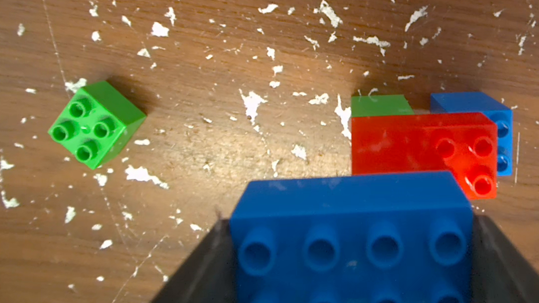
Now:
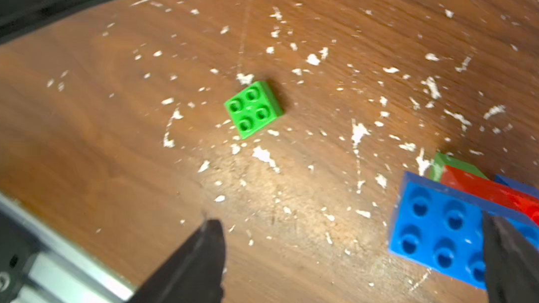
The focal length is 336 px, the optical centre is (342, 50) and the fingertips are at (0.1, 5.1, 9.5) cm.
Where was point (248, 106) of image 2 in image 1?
[81, 125]
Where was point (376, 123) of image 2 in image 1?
[271, 84]
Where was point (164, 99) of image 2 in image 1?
out of view
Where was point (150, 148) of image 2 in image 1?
out of view
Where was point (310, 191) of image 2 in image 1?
[216, 195]
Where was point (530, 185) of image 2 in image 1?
[478, 93]
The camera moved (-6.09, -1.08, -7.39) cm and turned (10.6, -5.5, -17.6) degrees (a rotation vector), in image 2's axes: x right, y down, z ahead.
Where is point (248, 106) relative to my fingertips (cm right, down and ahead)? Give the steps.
In image 1: (81, 125)
Lens distortion: small
Without the rotation = (81, 125) rotated by (-10.6, 5.5, 17.6) degrees = (102, 108)
Shift in x = 102 - 248 = -146 px
Pixels from centre = 102 - 342 = -240 px
Depth = (focal length × move right - pixels from centre × move ahead) / shift = (336 × (-6.09) - (-240) × (-7.39)) / (-146) = (-2046.24 - 1773.6) / (-146) = -3819.84 / (-146) = 26.2 cm
Right of the camera ≈ -7.4 cm
Down from the camera ≈ 4.1 cm
From the fingertips = (right, down, depth) - fingertips = (-7.4, 4.1, 26.2) - (0.1, 5.1, 9.5) = (-7.5, -1.0, 16.7) cm
Would the fingertips close on that exact spot? no
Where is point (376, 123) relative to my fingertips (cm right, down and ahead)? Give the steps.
In image 1: (271, 84)
Lens distortion: small
Without the rotation = (271, 84) rotated by (-10.6, 5.5, 17.6) degrees = (286, 128)
Shift in x = 286 - 376 = -90 px
Pixels from centre = 286 - 342 = -56 px
Depth = (focal length × move right - pixels from centre × move ahead) / shift = (336 × (-6.09) - (-56) × (-7.39)) / (-90) = (-2046.24 - 413.84) / (-90) = -2460.08 / (-90) = 27.3 cm
Right of the camera ≈ 2.8 cm
Down from the camera ≈ 5.6 cm
From the fingertips = (right, down, depth) - fingertips = (2.8, 5.6, 27.3) - (0.1, 5.1, 9.5) = (2.7, 0.5, 17.8) cm
Would the fingertips close on that exact spot? no
